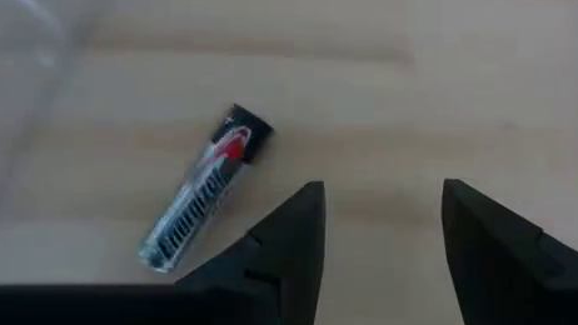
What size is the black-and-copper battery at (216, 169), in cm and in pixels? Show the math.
Real size ≈ 5.3 cm
Endpoints: (149, 265), (255, 115)
Size in pixels = √((255 − 149)² + (265 − 115)²) = 184 px
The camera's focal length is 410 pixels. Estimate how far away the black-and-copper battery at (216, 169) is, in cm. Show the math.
Distance from the camera = focal length × real size ÷ size in pixels = 410 × 5.3 ÷ 184 = 11.8 cm
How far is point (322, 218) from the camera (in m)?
0.090
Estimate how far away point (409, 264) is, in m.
0.127
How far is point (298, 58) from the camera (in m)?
0.130
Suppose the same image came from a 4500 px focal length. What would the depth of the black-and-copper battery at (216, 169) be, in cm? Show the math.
Distance from the camera = focal length × real size ÷ size in pixels = 4500 × 5.3 ÷ 184 = 129.6 cm
